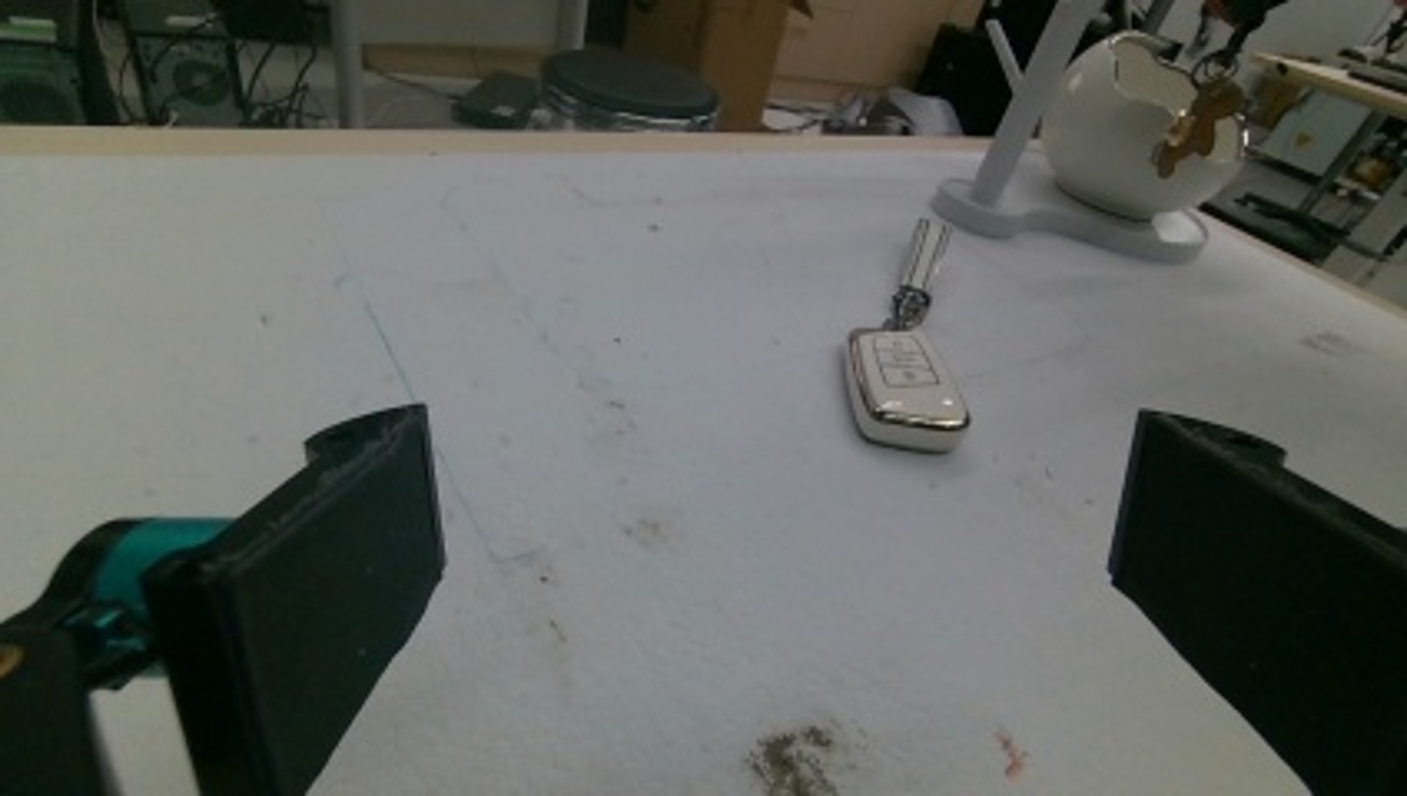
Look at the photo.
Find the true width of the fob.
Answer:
4.0 centimeters
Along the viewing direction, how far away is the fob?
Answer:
26.1 centimeters
